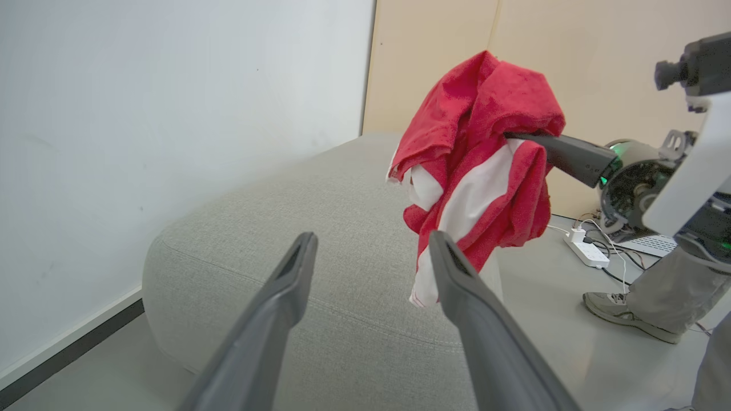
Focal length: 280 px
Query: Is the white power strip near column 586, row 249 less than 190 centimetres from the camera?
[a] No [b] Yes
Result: b
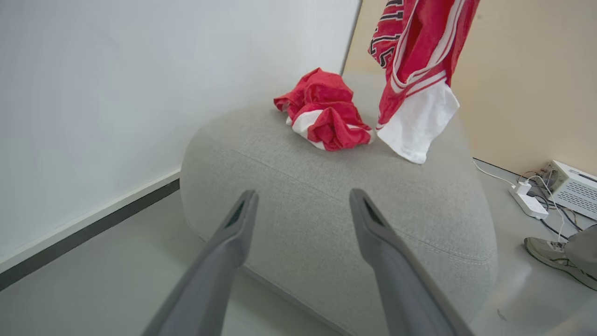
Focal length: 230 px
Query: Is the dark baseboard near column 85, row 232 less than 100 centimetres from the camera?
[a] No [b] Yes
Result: b
